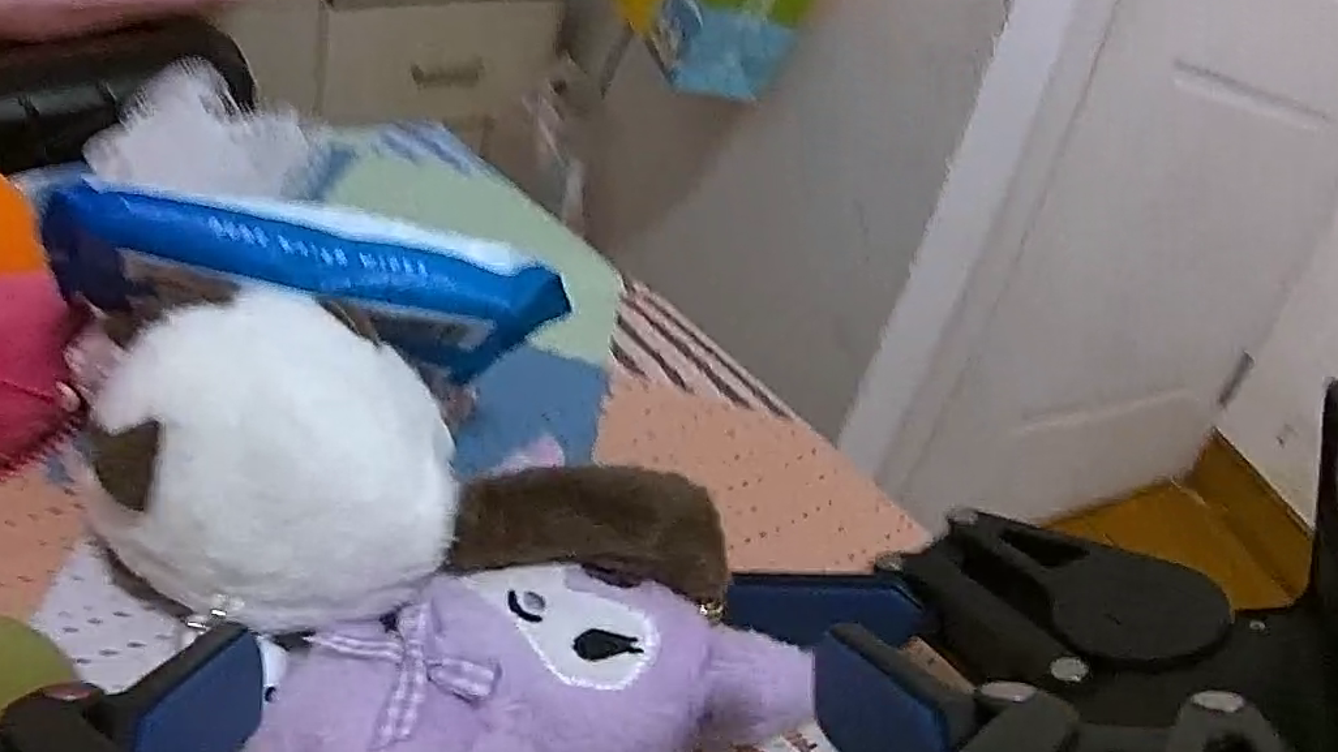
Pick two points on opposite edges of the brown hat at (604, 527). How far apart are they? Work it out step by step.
Real size ≈ 5.8 cm
Edges: (459, 506), (726, 545)
Apparent size = √((726 - 459)² + (545 - 506)²) = 270 px
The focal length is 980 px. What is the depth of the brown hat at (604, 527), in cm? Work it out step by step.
Distance from the camera = focal length × real size / apparent size = 980 × 5.8 / 270 = 21.1 cm
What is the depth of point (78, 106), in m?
0.763
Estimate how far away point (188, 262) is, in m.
0.206
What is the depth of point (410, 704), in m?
0.177
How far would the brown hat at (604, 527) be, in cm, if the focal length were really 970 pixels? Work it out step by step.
Distance from the camera = focal length × real size / apparent size = 970 × 5.8 / 270 = 20.8 cm
